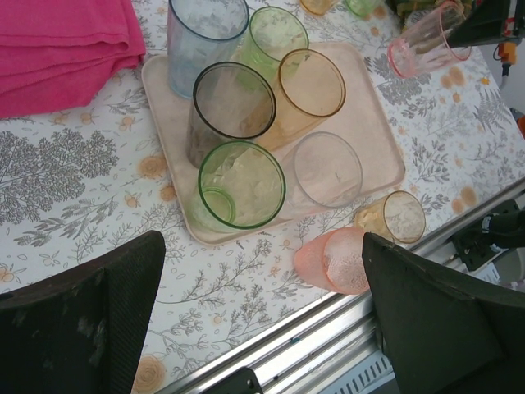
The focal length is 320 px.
(1) how far forward must the claw go to be level with the pale blue tumbler
Answer in centimeters. Format: JSON
Solution: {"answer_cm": 28.1}
(2) Camera view: the pale blue tumbler left or right of the gripper? Format: JSON
Solution: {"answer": "left"}
